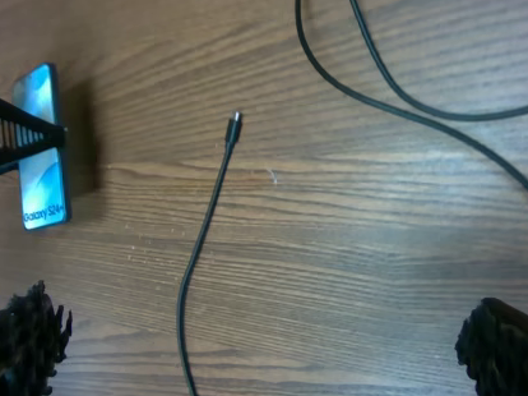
1. Does the TCP fall short of the phone after 0.2 metres along its heading?
yes
2. Figure out whether the phone lies left or right of the hand. Use a full sentence.
For alignment with the phone, the direction of travel is left.
